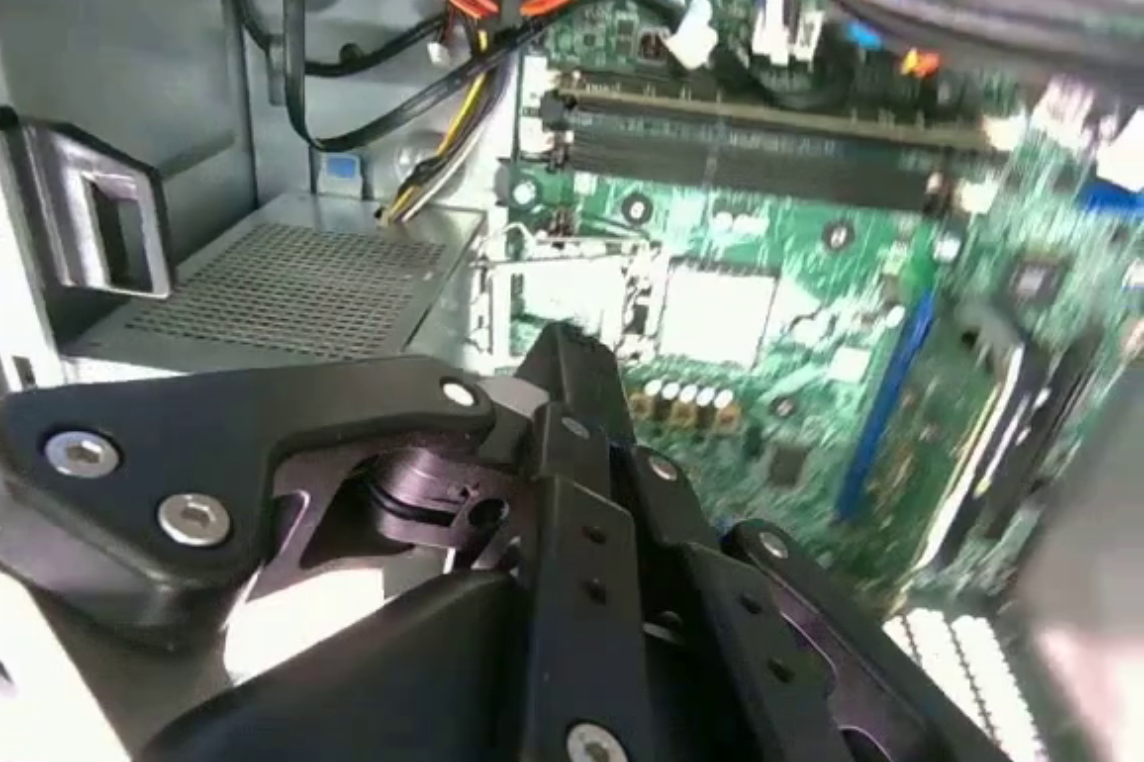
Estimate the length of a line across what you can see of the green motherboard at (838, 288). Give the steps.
True size ≈ 22.8 cm
Edges: (519, 108), (1085, 427)
Size in pixels = √((1085 − 519)² + (427 − 108)²) = 650 px
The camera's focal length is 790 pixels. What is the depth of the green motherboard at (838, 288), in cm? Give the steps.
Depth = focal length × true size / size in pixels = 790 × 22.8 / 650 = 27.7 cm
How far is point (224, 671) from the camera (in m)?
0.074
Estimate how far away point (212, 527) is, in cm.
7.4
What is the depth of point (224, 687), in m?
0.072
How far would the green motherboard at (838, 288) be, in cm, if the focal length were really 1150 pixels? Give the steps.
Depth = focal length × true size / size in pixels = 1150 × 22.8 / 650 = 40.3 cm
